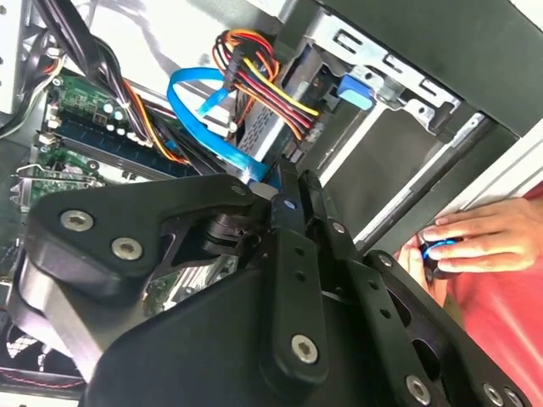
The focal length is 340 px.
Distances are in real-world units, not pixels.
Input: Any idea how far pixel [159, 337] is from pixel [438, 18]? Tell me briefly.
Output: ~14.5 cm
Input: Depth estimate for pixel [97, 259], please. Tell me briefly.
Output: 6.6 cm.
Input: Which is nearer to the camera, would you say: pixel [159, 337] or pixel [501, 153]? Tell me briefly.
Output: It looks like pixel [159, 337] is nearer.
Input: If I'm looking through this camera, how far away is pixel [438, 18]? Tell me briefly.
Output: Around 12.9 cm.
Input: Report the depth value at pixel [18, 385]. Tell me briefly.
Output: Close to 30.1 cm.
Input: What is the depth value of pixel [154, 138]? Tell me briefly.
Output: That's 26.6 cm.
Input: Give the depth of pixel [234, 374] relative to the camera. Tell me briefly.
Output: It's roughly 6.1 cm from the lens.
